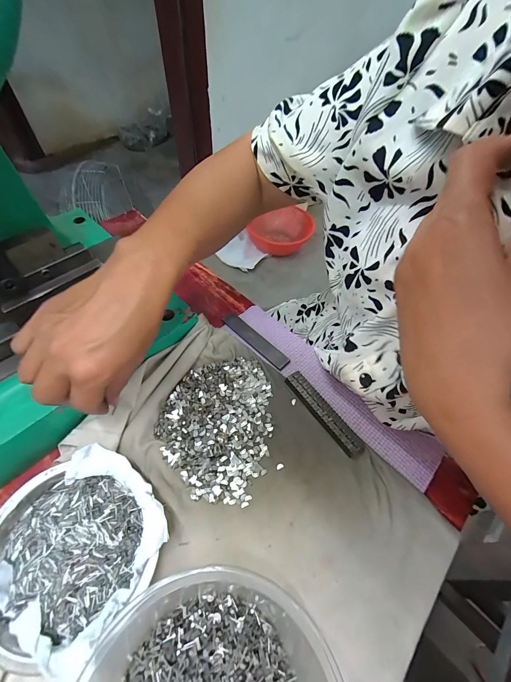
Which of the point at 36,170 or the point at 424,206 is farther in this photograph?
the point at 36,170

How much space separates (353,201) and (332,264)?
2.57 inches

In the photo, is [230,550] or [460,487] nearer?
[230,550]

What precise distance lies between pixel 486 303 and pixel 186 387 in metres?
0.255

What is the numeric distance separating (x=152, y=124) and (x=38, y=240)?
2.549 m

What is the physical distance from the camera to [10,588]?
0.685ft

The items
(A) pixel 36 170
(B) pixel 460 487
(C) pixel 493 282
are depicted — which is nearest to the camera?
(C) pixel 493 282

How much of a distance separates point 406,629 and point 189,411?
9.42 inches

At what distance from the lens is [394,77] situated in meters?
0.198

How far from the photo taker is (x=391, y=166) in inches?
8.44

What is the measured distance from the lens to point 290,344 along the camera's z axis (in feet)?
1.166

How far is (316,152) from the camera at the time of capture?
0.261 meters

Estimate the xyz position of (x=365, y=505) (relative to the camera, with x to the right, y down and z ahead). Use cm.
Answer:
(9.7, 14.6, 25.7)

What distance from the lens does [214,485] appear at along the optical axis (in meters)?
0.257

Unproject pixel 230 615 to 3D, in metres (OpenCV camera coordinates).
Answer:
(-0.018, 0.191, 0.202)

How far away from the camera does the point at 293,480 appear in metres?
0.264

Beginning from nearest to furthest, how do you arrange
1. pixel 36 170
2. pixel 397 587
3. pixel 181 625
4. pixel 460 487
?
pixel 181 625 → pixel 397 587 → pixel 460 487 → pixel 36 170

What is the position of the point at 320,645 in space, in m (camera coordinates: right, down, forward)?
(0.036, 0.168, 0.161)

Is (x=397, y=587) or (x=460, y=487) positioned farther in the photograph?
(x=460, y=487)

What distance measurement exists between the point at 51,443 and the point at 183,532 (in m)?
0.147

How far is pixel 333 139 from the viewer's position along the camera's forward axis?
25.0 centimetres

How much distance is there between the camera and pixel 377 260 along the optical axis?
0.242 metres

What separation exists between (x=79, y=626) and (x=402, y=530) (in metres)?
0.254
